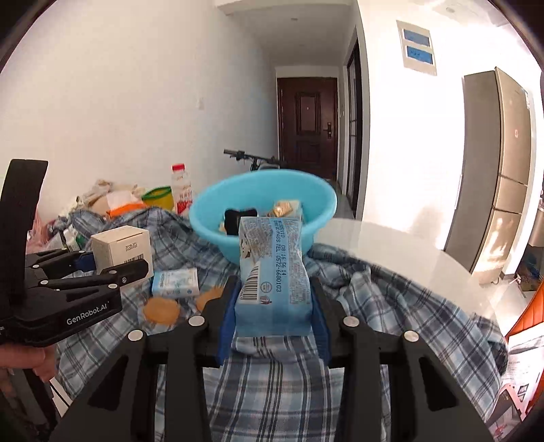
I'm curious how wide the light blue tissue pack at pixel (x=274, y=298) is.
36 millimeters
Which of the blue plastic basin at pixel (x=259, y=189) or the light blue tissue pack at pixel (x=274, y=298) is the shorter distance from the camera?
The light blue tissue pack
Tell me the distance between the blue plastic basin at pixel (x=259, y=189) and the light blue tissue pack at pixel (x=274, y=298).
480 millimeters
